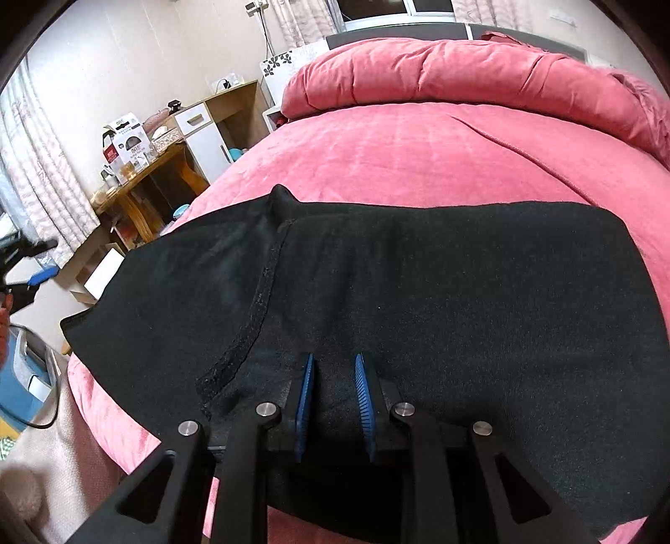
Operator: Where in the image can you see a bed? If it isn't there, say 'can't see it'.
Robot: column 418, row 146
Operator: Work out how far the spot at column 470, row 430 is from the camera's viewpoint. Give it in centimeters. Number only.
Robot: 6
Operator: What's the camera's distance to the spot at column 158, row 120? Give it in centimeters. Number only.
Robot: 108
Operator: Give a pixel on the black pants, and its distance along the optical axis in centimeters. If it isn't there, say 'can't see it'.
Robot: column 418, row 293, 12 cm
